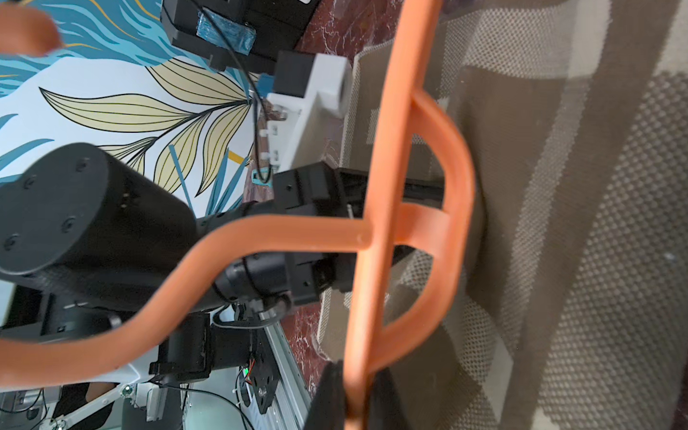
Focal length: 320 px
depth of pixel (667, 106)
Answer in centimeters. Around 9.1cm.
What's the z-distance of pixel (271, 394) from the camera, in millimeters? Depth: 461mm.
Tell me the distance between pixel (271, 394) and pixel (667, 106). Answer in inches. Somewhere around 19.2in.
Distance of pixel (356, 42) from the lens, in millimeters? 356mm, roughly.
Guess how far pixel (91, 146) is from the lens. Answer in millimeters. That's 148mm.
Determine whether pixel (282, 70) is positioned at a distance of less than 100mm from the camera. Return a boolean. False
